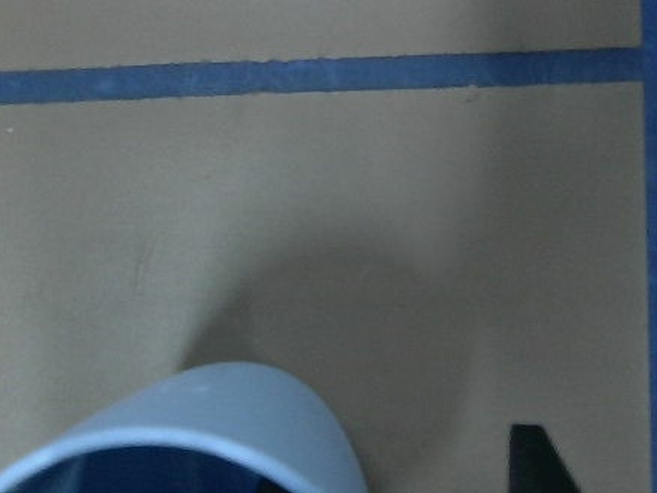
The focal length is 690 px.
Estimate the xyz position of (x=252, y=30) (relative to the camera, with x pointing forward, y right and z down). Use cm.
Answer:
(20.3, -2.3, -6.4)

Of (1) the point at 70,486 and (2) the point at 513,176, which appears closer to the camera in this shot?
(1) the point at 70,486

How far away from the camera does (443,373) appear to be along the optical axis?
208 mm

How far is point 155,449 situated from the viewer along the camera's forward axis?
0.700 ft

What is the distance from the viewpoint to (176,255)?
0.692 ft

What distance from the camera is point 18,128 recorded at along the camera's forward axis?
0.693ft

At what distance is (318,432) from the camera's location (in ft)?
0.555

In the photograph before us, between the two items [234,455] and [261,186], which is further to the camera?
[261,186]

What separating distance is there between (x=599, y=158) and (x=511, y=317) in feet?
0.177

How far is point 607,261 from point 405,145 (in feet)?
0.226

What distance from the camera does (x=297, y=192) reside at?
0.677 feet

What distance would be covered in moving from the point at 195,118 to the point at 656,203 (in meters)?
0.139

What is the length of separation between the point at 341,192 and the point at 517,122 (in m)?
0.056

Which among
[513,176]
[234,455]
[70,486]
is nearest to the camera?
[234,455]

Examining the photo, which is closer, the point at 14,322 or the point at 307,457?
the point at 307,457

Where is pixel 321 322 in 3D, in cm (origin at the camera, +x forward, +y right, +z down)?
(20.9, -0.2, 2.3)

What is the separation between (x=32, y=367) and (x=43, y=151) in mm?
66

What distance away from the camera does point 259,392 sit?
0.575ft

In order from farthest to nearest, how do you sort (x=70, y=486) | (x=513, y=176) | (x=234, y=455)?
1. (x=513, y=176)
2. (x=70, y=486)
3. (x=234, y=455)

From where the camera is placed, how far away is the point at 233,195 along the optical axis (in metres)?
0.208

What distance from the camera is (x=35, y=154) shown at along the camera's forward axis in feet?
0.694

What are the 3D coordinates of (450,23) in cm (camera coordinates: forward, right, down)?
(19.8, 3.6, -6.6)

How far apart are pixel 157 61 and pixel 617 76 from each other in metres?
0.136
